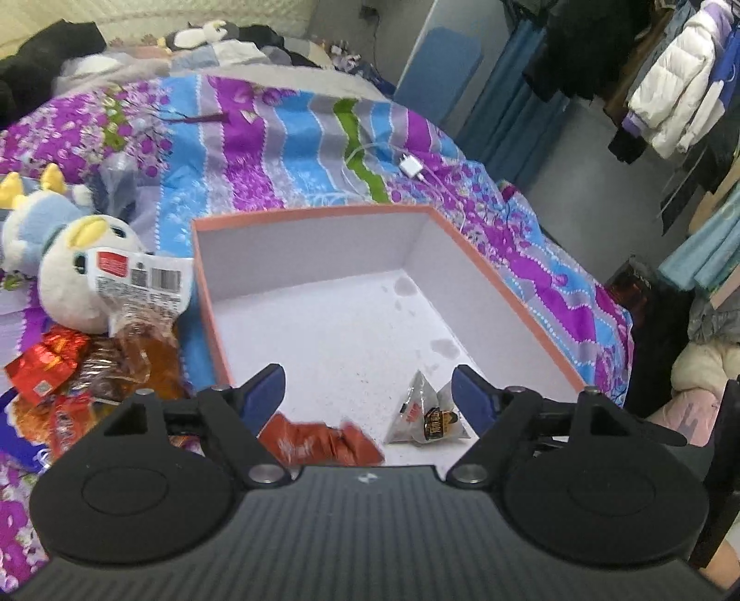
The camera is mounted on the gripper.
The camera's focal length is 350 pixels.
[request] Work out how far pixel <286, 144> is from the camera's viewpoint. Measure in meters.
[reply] 0.600 meters
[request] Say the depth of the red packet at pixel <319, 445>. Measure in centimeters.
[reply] 25.6 centimeters
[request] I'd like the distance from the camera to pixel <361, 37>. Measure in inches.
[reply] 66.9 inches
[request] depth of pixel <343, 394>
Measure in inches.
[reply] 14.1 inches
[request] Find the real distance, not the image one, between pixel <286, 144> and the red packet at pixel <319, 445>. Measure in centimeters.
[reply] 54.0 centimeters
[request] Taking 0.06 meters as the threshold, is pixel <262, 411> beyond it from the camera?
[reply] yes
